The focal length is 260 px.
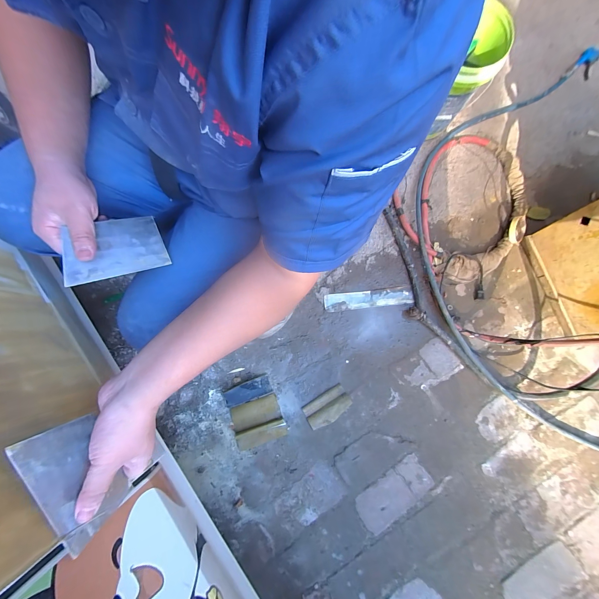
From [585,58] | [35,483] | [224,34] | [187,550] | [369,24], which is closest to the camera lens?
[369,24]

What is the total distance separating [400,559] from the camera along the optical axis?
674 mm

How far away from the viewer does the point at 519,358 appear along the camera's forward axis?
814mm

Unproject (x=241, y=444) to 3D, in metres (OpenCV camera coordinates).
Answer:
(-0.163, 0.406, 0.720)

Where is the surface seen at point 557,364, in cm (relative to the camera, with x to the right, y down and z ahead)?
(81.3, 20.5, 81.0)

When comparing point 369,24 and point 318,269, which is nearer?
point 369,24

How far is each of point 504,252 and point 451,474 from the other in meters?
0.710

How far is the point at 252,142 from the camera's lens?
0.176 metres

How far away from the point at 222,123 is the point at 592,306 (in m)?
1.066

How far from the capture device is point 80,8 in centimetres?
19.6

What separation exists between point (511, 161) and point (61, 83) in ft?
3.898

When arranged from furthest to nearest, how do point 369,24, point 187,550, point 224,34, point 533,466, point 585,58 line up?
point 585,58, point 533,466, point 187,550, point 224,34, point 369,24

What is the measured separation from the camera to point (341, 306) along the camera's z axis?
0.827 metres

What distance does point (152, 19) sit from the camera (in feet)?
0.534

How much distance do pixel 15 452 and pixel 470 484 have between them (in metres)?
0.970

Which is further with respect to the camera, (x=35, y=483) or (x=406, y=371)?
(x=406, y=371)

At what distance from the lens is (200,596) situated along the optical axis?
1.090 ft

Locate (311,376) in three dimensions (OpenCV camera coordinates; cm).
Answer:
(3.7, 23.5, 78.1)

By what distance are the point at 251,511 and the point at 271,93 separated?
881mm

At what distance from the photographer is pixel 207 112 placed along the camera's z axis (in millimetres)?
173

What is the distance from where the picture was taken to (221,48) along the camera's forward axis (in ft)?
0.458

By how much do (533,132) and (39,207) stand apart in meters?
1.366

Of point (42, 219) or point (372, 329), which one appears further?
point (372, 329)
